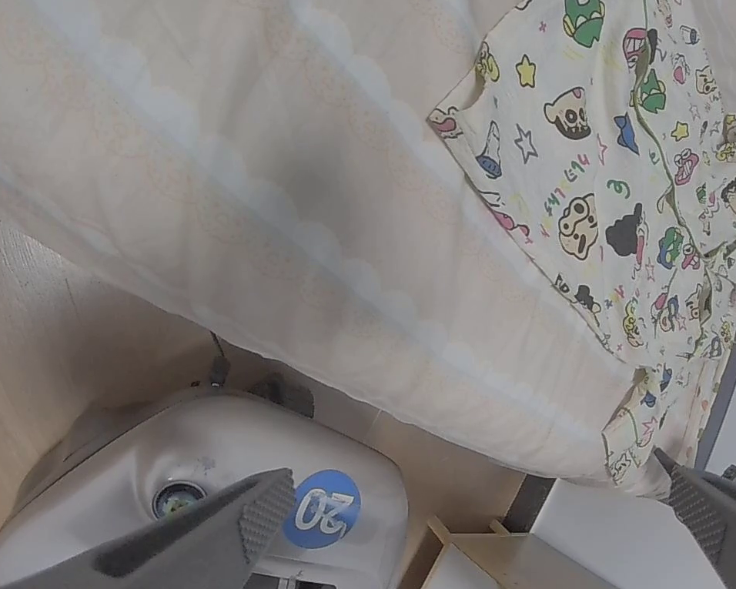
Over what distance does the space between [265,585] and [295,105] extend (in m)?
0.513

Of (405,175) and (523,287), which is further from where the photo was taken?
(523,287)

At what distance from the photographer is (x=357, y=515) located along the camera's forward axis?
17.59 inches

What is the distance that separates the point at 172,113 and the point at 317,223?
79mm

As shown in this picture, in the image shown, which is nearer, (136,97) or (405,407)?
(136,97)

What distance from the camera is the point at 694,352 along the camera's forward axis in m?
0.415

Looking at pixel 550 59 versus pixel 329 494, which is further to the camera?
pixel 329 494

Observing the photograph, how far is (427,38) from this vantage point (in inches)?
7.47

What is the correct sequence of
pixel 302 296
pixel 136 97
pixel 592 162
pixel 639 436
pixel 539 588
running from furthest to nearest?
pixel 539 588
pixel 639 436
pixel 592 162
pixel 302 296
pixel 136 97

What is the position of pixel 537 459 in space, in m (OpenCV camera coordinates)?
(0.158, 0.163, 0.346)

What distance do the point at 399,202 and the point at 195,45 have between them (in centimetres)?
11.9

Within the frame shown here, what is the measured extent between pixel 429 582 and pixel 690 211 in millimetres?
871

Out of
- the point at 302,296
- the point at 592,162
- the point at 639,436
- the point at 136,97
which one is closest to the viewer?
the point at 136,97

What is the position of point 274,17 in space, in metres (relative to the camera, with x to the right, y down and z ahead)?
(-0.047, -0.118, 0.156)

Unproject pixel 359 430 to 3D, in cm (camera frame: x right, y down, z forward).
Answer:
(-2.3, 25.6, 74.8)

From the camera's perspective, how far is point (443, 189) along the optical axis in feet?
0.700

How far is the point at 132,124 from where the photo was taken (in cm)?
14.7

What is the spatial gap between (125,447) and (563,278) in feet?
1.296

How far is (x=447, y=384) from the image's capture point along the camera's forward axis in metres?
0.252

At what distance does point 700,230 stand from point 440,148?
43.1 cm

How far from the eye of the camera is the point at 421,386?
9.82 inches

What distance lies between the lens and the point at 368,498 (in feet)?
1.503

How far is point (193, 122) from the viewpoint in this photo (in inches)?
6.13
